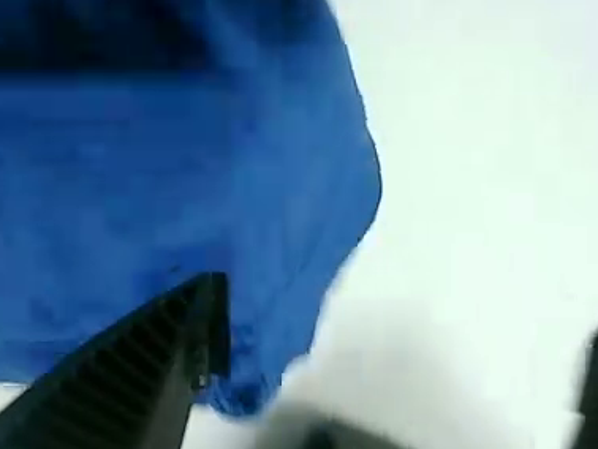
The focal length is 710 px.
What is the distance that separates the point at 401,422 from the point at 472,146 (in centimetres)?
10.7

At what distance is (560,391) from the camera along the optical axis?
0.989 feet

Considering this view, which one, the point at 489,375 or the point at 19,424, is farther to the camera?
the point at 489,375

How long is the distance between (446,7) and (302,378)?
14.1 cm

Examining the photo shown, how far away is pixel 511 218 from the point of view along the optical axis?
27.7 cm

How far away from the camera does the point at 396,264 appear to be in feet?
0.86

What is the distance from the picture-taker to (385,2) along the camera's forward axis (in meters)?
0.24

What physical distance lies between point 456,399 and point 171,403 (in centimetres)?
19.6

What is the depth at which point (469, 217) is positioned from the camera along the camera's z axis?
270mm

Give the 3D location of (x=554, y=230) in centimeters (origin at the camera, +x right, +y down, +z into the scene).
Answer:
(10.0, 0.2, 28.6)

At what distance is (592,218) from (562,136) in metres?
0.04

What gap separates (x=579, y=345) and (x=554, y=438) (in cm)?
4.0

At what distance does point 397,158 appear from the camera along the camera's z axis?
0.25 metres

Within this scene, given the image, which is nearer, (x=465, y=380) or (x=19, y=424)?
(x=19, y=424)

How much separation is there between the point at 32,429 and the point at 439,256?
19.8 centimetres

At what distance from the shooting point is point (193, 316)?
0.12 meters

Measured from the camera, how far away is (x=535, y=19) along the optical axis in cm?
26.5

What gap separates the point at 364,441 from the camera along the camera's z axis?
0.25 metres

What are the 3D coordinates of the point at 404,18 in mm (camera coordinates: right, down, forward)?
(36, -71, 245)

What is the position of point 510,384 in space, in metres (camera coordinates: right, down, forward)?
(0.084, 0.064, 0.291)

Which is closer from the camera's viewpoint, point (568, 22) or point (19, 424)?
point (19, 424)
